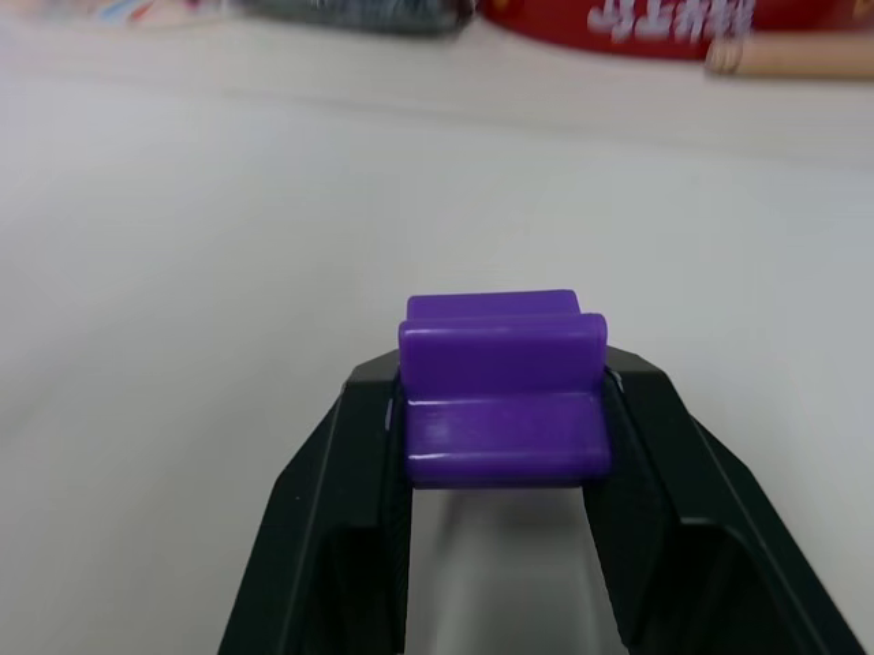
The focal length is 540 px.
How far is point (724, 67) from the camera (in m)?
0.240
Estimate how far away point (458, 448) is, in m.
0.073
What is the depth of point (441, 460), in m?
0.072
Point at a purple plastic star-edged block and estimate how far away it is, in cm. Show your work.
Location: (501, 369)
Opposite edges: (406, 393), (600, 386)
Apparent span = √((600 − 406)² + (393 − 386)²) = 194 px
Physical span ≈ 2.9 cm
Distance from the camera = focal length × physical span / apparent span = 540 × 2.9 / 194 = 8.1 cm
